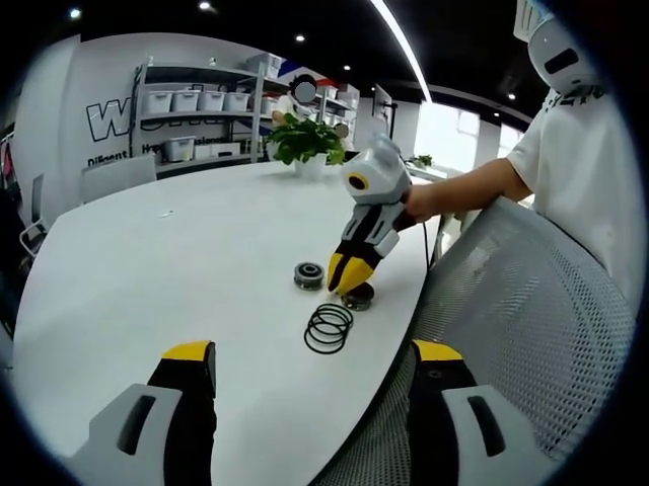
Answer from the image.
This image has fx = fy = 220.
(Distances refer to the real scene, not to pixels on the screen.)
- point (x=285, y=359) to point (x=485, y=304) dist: 0.209 meters
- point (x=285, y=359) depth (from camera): 0.185 meters
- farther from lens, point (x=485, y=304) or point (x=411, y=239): point (x=411, y=239)
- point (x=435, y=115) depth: 4.160 meters
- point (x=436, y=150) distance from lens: 4.453 meters
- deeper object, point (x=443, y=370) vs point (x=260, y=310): point (x=260, y=310)
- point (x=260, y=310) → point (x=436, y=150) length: 5.735 meters
